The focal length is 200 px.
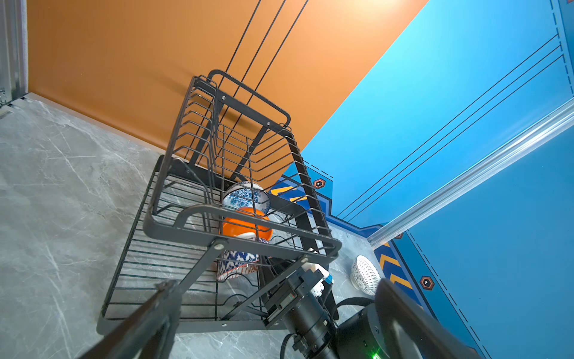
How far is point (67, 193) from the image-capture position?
1.099ft

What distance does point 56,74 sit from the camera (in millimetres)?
411

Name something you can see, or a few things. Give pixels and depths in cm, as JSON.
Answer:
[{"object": "dish rack", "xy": [186, 231], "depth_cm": 15.2}]

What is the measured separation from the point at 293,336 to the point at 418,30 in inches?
23.45

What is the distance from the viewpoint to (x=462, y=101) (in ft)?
1.83

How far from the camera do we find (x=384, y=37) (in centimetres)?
43.6

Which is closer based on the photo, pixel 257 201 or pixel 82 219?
pixel 82 219

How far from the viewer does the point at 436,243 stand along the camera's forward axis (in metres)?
0.76

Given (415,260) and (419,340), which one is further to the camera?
(415,260)

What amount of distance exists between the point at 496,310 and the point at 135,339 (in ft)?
3.00

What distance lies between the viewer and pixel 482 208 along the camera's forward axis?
690mm

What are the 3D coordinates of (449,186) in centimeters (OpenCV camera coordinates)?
(64.3, 3.6, 76.2)

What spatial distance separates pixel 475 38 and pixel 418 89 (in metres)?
0.14

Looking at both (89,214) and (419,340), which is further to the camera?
(89,214)

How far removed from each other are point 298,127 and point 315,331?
16.82 inches

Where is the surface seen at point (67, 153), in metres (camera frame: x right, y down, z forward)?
(-0.394, -0.038, 0.373)

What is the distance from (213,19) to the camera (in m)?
0.38

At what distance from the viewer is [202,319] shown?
0.34m
